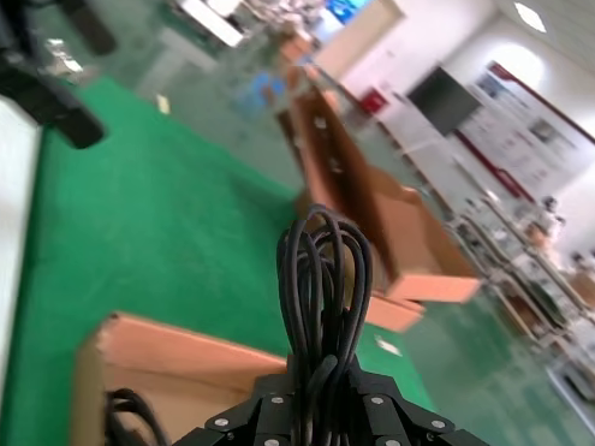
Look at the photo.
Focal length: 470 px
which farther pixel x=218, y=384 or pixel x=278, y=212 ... Pixel x=278, y=212.
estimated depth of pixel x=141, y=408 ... 29.9 centimetres.
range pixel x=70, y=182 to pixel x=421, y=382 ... 58.8 centimetres.
